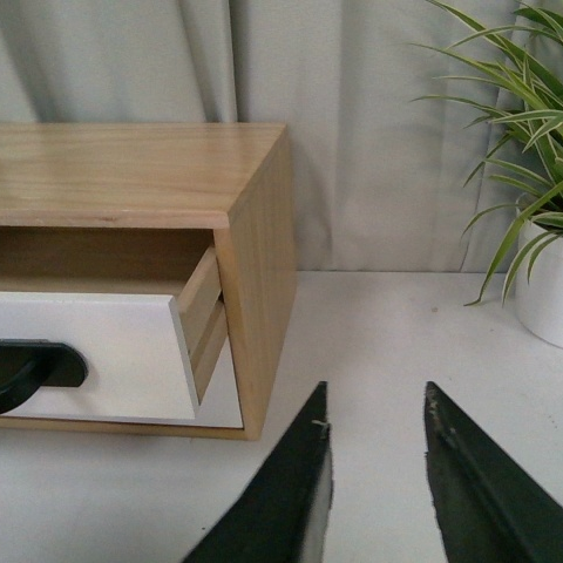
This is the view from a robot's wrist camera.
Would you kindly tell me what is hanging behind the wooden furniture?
A pale grey curtain.
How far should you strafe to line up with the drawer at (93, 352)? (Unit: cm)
left: 12.9 cm
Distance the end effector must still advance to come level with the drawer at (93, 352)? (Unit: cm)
11.3 cm
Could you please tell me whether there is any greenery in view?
Yes, there is.
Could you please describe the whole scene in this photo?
A light wooden cabinet with a white-fronted, black-handled drawer pulled partly open sits on a white surface at the left. A leafy green plant in a white pot stands at the right, and a pale curtain hangs behind. Two dark gripper fingers reach in from the bottom edge.
